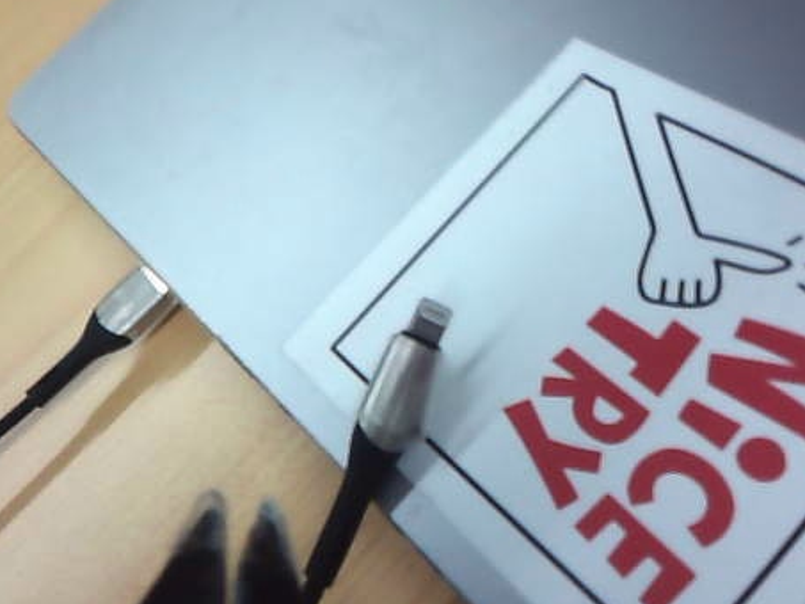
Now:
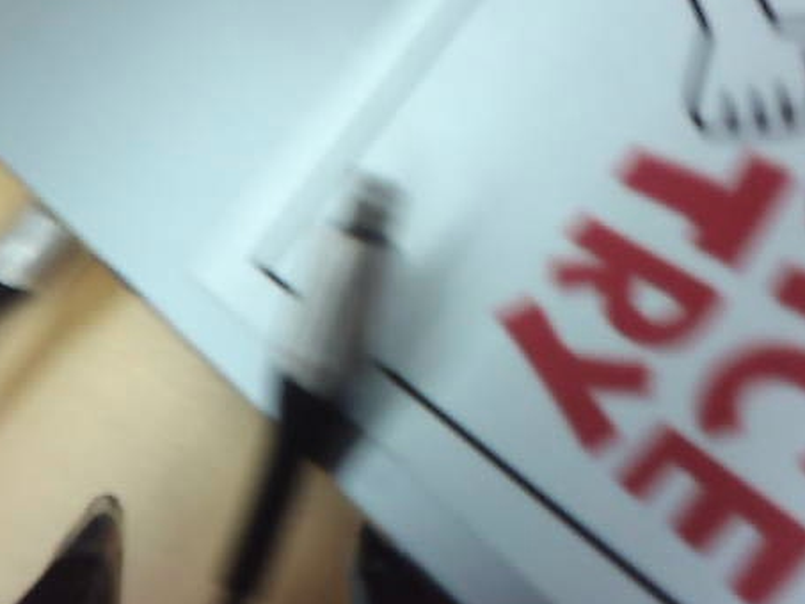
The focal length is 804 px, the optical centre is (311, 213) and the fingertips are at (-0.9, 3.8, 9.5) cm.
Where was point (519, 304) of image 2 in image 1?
[521, 404]
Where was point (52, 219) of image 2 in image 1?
[156, 284]
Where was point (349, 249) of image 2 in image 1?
[416, 352]
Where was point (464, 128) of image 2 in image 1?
[489, 272]
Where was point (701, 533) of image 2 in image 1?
[626, 566]
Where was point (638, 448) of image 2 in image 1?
[591, 508]
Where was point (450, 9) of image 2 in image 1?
[482, 181]
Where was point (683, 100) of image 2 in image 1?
[635, 277]
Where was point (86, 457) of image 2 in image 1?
[164, 476]
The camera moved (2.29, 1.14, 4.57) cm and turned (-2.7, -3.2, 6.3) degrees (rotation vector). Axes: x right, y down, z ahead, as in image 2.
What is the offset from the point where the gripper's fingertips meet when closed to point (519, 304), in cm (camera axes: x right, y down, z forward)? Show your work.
Match in image 1: (521, 404)
Lens distortion: small
Without the rotation = (521, 404) rotated by (2.7, 3.2, -6.3) degrees = (585, 341)
Parallax in x = 585 - 519 = 66 px
Pixels from centre = 585 - 311 = 274 px
Depth = (focal length * move right - pixels from centre * move ahead) / parallax = (804 * 2.29 - 274 * 4.57) / 66 = (1841.16 - 1252.18) / 66 = 588.98 / 66 = 8.9 cm
Right of the camera = (x - centre x) * depth / focal length = (519 - 311) * 8.9 / 804 = 2.3 cm
Down from the camera = (y - centre y) * depth / focal length = (304 - 213) * 8.9 / 804 = 1.0 cm
Offset = (right, down, depth) - fingertips = (2.3, 1.0, 8.9) - (-0.9, 3.8, 9.5) = (3.2, -2.8, -0.6) cm
Between the fingers? no
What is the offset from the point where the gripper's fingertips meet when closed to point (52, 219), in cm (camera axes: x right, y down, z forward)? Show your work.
Match in image 1: (156, 284)
Lens distortion: small
Without the rotation = (156, 284) rotated by (2.7, 3.2, -6.3) degrees = (209, 259)
Parallax in x = 209 - 52 = 157 px
Pixels from centre = 209 - 311 = -102 px
Depth = (focal length * move right - pixels from centre * move ahead) / parallax = (804 * 2.29 - (-102) * 4.57) / 157 = (1841.16 - (-466.14)) / 157 = 2307.3 / 157 = 14.7 cm
Right of the camera = (x - centre x) * depth / focal length = (52 - 311) * 14.7 / 804 = -4.7 cm
Down from the camera = (y - centre y) * depth / focal length = (219 - 213) * 14.7 / 804 = 0.1 cm
Offset = (right, down, depth) - fingertips = (-4.7, 0.1, 14.7) - (-0.9, 3.8, 9.5) = (-3.8, -3.7, 5.2) cm
Between the fingers? no
